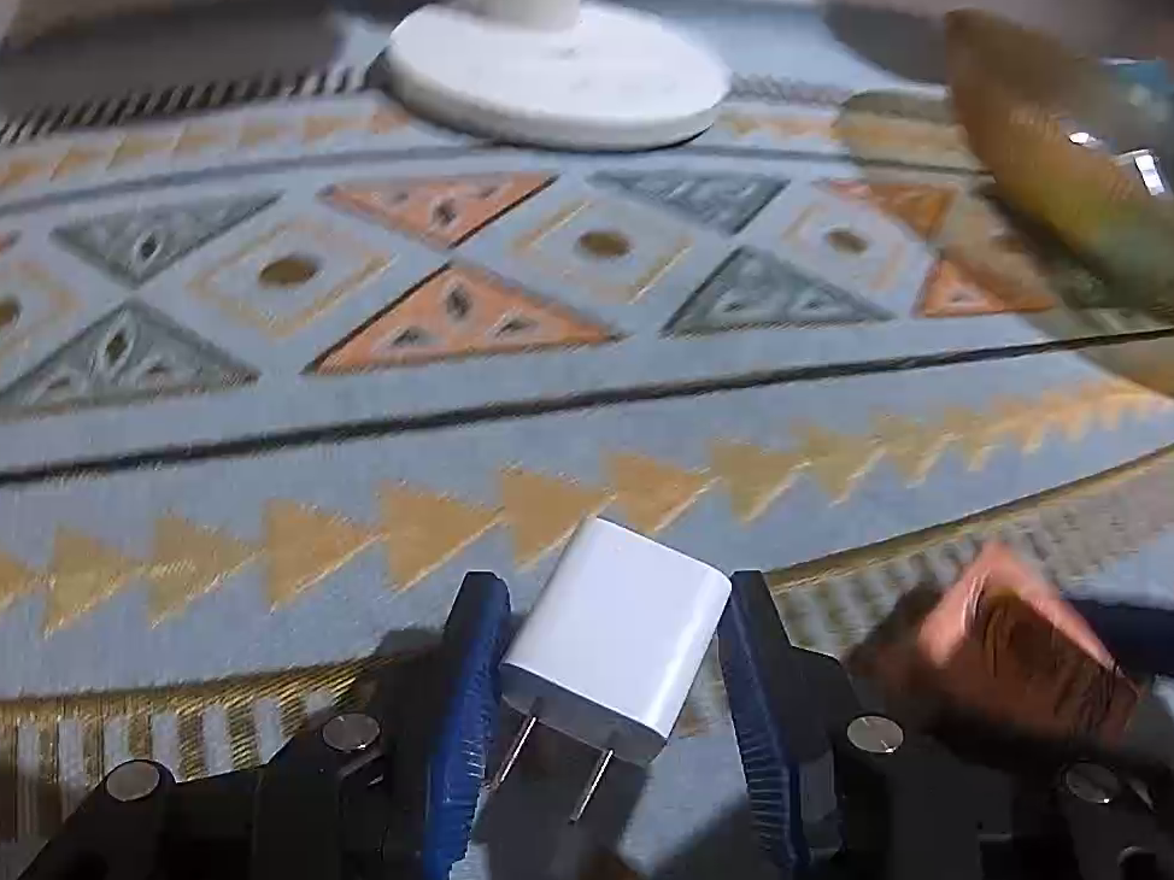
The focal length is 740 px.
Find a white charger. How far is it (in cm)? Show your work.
Position in the image: (617, 641)
Edge pixels: (518, 632), (679, 712)
Span in the image = sqrt((679 - 518)^2 + (712 - 632)^2) = 180 px
True span: about 2.5 cm
Distance from the camera = focal length * true span / span in the image = 740 * 2.5 / 180 = 10.3 cm
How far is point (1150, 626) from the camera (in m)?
0.13
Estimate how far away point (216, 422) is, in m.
0.16
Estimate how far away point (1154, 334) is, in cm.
28.1
